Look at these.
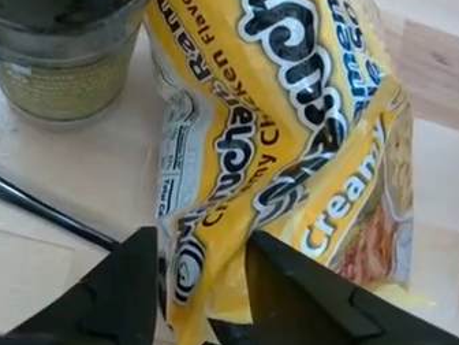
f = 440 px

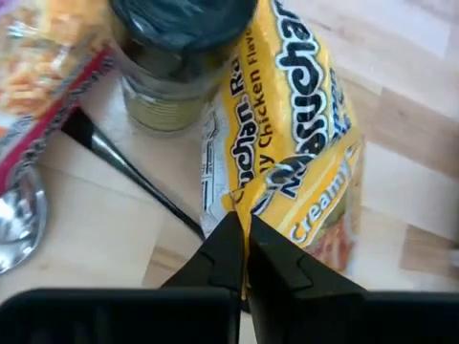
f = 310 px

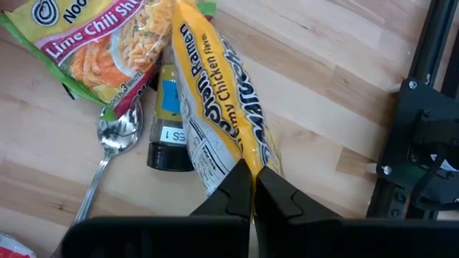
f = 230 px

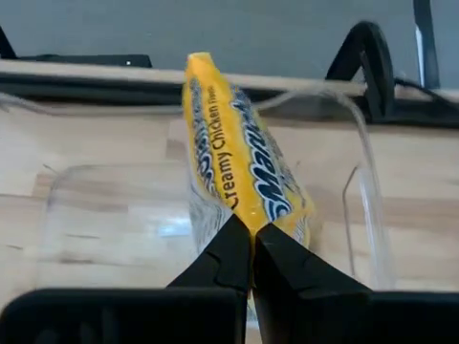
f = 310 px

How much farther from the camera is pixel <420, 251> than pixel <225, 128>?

13.8 cm

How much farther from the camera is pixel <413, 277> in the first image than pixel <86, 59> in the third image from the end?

5.7 cm

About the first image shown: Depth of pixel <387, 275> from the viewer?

14.3 cm

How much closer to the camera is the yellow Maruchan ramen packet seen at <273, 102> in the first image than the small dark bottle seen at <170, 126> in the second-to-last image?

7.9 cm

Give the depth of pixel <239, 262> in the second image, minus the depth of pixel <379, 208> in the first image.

-6.1 cm

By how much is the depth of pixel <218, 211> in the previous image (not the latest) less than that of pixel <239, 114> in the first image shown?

5.3 cm

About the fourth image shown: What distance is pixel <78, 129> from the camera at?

29.4 cm

